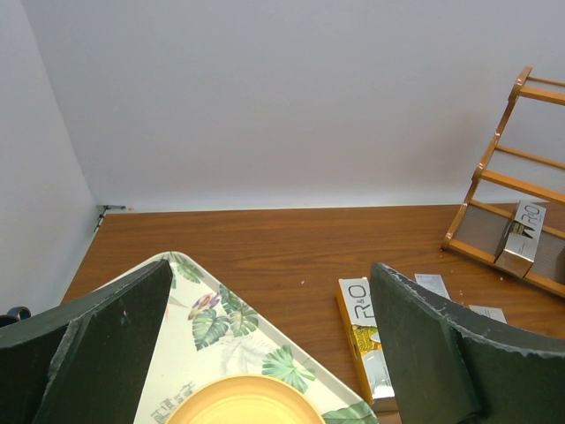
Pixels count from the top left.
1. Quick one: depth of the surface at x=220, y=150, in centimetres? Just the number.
69.3
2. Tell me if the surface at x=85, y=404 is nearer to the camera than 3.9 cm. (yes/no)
no
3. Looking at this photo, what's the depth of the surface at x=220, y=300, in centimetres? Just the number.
54.5
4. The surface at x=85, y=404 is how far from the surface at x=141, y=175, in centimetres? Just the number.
68.8
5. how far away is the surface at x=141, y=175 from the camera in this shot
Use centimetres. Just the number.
71.1
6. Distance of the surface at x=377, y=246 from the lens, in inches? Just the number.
26.3
